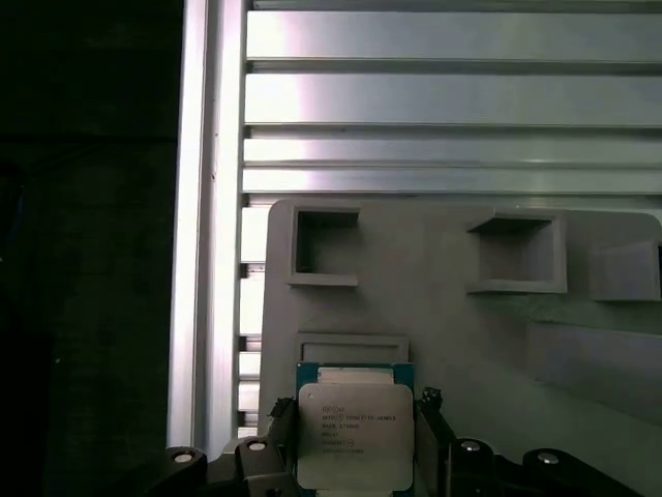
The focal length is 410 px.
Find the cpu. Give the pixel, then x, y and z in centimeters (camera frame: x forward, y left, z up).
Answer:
(354, 434), at (15.0, -0.9, -6.6)

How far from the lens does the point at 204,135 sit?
0.236 metres

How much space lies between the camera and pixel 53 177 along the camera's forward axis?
3.569ft

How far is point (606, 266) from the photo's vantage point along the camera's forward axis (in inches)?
8.24

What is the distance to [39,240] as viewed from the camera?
1073 mm

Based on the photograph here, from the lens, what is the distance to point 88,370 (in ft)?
3.404

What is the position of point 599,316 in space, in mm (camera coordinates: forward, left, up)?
(219, -146, -34)

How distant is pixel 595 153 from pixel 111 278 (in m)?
1.104

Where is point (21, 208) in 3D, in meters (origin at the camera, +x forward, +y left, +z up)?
(1.080, 0.823, 0.121)

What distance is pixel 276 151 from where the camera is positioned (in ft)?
0.773

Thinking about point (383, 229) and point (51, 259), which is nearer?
point (383, 229)

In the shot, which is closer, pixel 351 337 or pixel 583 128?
pixel 351 337

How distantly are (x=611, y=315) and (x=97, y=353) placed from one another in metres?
1.133

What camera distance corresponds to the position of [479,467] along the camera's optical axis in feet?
0.333

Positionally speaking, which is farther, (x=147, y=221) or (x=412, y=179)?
(x=147, y=221)

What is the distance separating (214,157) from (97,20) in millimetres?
1218

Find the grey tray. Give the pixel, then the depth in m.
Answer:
[445,342], 0.217 m

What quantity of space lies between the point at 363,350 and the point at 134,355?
100.1 centimetres

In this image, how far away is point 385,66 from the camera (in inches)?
9.48
